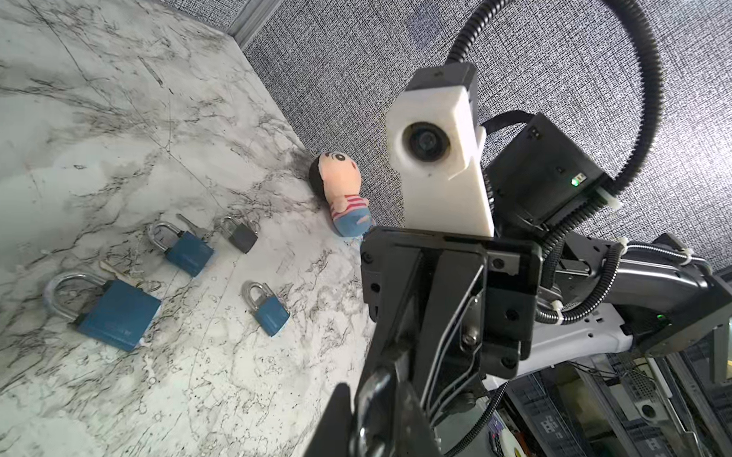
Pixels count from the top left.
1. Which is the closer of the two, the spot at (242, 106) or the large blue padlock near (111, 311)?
The large blue padlock near (111, 311).
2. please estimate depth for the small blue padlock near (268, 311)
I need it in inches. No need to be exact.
14 inches.
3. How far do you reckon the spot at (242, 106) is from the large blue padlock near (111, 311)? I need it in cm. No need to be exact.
43 centimeters.
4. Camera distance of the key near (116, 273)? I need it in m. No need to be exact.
0.27 meters.
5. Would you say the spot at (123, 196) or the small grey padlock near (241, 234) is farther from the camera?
The small grey padlock near (241, 234).
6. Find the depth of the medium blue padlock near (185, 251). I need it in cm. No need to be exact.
31 centimeters.
